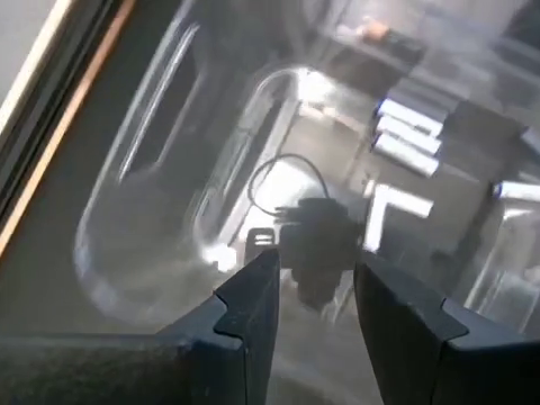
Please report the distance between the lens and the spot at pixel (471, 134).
9.0 inches
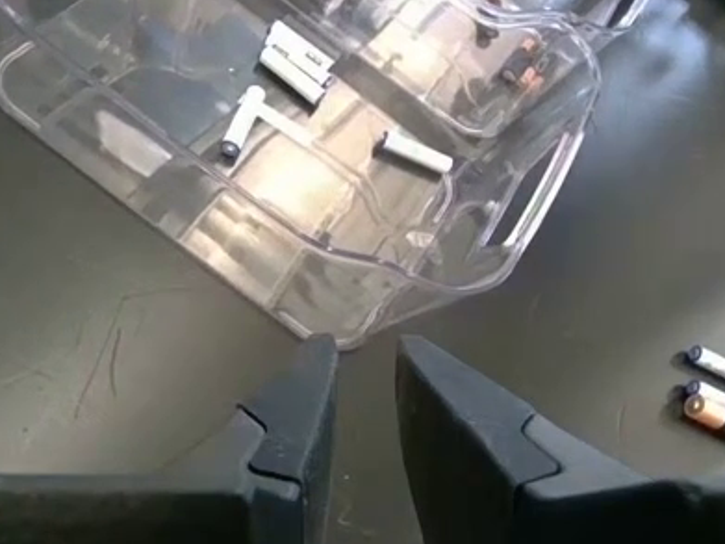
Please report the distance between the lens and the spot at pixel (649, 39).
19.6 inches
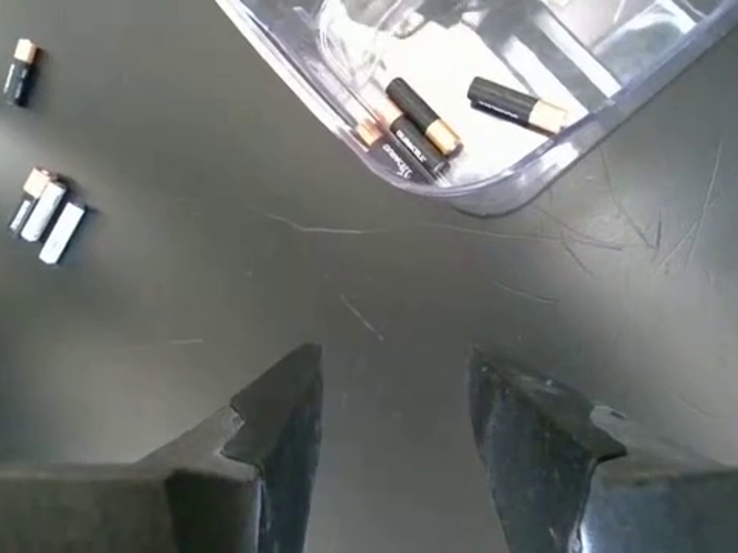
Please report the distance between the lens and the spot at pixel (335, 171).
10.1 inches
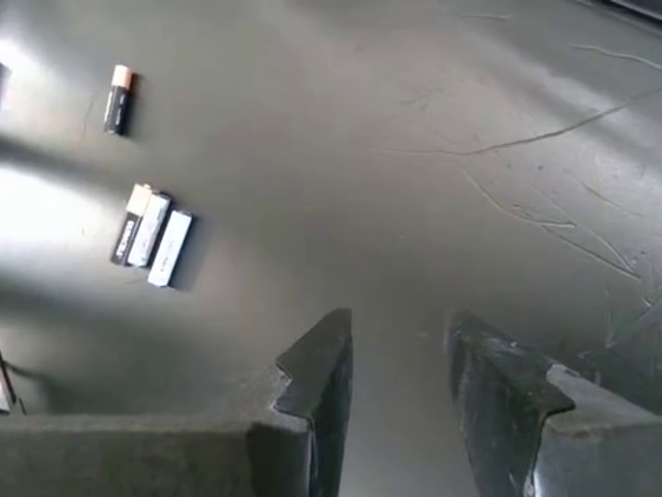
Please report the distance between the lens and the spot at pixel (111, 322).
11.1 inches
